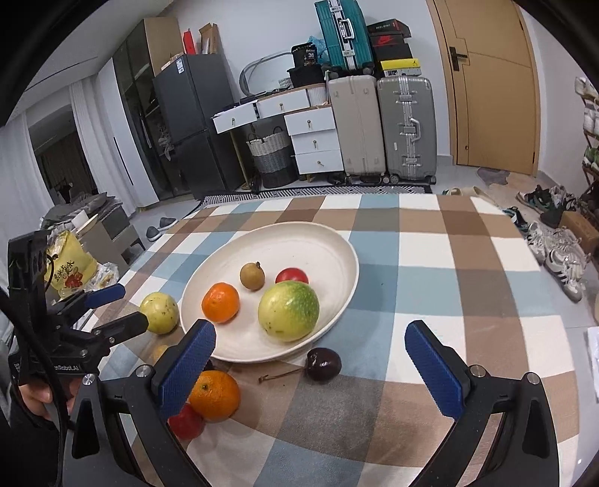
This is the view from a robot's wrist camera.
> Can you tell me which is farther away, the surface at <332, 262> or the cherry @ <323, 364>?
surface at <332, 262>
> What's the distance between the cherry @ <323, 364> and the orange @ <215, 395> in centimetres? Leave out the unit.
8.3
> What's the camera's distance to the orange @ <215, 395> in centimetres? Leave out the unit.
13.3
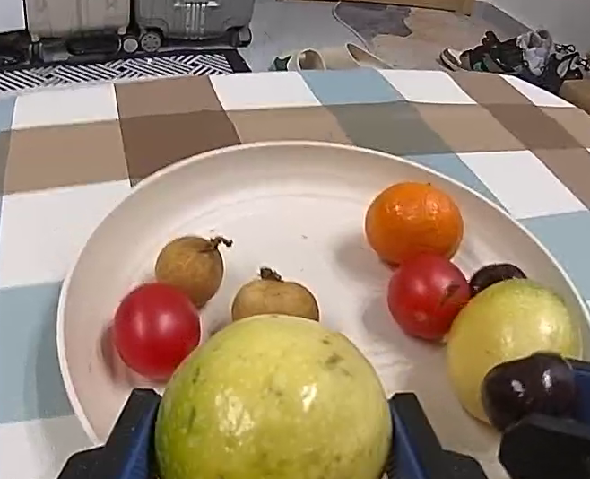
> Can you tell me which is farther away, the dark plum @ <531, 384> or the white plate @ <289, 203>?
white plate
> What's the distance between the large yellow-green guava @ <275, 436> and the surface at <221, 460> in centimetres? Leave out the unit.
1.0
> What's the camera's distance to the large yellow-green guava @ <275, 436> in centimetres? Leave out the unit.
9.1
